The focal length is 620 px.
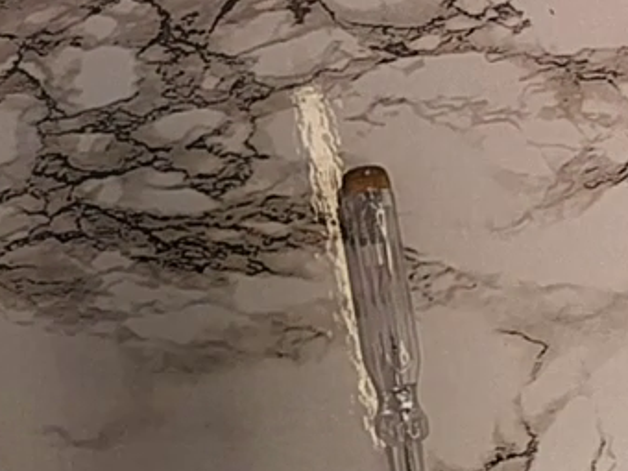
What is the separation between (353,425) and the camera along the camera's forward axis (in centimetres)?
16.5

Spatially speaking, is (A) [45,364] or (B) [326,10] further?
(B) [326,10]

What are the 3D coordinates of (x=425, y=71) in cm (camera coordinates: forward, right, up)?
(18.6, 3.4, 5.1)

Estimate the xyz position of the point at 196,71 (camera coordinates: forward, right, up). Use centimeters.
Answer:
(18.2, -3.5, 5.0)

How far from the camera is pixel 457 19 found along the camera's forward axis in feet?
0.625

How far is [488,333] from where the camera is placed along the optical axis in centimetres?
17.2

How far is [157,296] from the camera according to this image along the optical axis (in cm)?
16.9

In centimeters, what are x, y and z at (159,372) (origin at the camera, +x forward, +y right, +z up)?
(16.5, -4.2, -3.7)

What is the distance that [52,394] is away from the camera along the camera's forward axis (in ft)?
0.532

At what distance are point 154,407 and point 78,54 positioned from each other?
0.111 metres

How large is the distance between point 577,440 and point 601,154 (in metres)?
0.089

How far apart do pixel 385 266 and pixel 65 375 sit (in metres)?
0.096

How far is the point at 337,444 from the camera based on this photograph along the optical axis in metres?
0.164

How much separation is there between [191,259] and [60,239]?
40 millimetres

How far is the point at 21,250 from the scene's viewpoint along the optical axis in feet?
0.556

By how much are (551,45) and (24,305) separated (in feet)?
0.602

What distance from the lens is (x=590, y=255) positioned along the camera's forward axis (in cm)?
17.8

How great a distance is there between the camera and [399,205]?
0.582 feet

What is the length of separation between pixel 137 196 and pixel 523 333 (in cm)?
11.8
